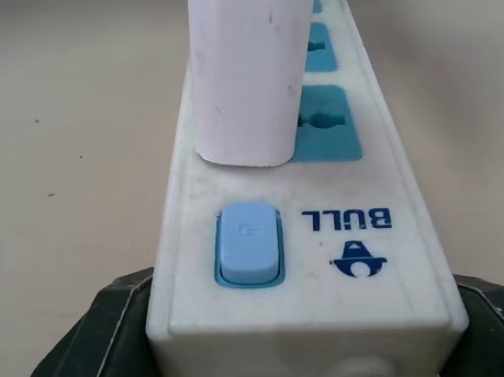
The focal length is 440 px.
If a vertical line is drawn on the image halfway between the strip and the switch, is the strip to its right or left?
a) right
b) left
a
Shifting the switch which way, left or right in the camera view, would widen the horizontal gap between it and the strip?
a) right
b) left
b
